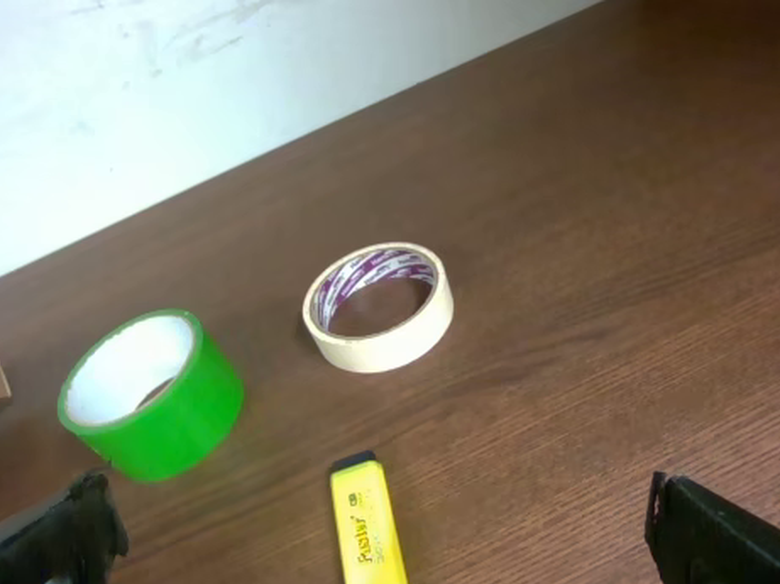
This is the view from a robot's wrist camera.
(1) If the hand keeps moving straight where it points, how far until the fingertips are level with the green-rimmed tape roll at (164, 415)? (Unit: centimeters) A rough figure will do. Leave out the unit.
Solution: 16
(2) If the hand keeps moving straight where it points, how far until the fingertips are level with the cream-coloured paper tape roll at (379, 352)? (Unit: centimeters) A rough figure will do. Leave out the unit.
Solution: 20
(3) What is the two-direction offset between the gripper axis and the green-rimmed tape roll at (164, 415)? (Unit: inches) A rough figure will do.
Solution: left by 5, down by 4
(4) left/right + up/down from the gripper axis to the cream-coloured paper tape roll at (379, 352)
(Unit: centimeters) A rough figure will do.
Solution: left by 1, down by 8
